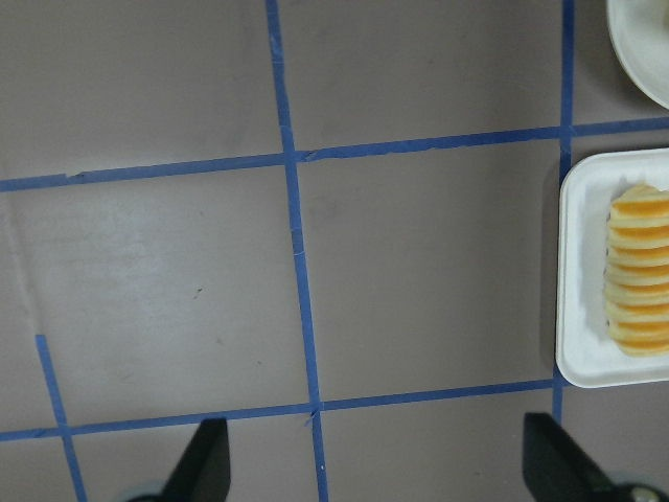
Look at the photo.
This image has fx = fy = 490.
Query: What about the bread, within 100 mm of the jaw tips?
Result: no
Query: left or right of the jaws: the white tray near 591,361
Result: right
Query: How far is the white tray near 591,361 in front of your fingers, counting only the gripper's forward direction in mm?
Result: 300 mm
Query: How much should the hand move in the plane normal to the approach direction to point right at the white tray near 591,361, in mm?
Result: 232 mm to the right; 82 mm down
